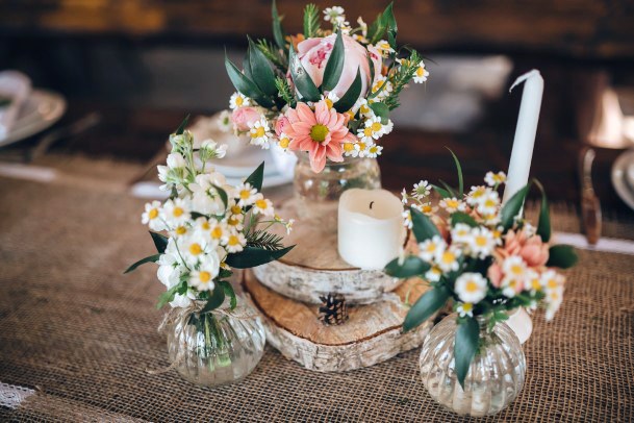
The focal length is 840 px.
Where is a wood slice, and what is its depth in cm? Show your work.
Pixel: (345, 338)
Endpoints: (263, 321), (426, 333)
Span in the image = √((426 − 263)² + (333 − 321)²) = 163 px
True span ≈ 14.8 cm
Depth = focal length × true span / span in the image = 840 × 14.8 / 163 = 76.3 cm
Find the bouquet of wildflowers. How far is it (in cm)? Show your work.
Pixel: (479, 257)
Endpoints: (404, 193), (550, 318)
Span in the image = √((550 − 404)² + (318 − 193)²) = 192 px
True span ≈ 14.4 cm
Depth = focal length × true span / span in the image = 840 × 14.4 / 192 = 63.0 cm
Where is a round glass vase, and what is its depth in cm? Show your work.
Pixel: (482, 373)
Endpoints: (420, 362), (524, 376)
Span in the image = √((524 − 420)² + (376 − 362)²) = 105 px
True span ≈ 8.6 cm
Depth = focal length × true span / span in the image = 840 × 8.6 / 105 = 68.8 cm
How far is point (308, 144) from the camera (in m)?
0.708
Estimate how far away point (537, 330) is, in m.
0.794
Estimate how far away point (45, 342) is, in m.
0.815
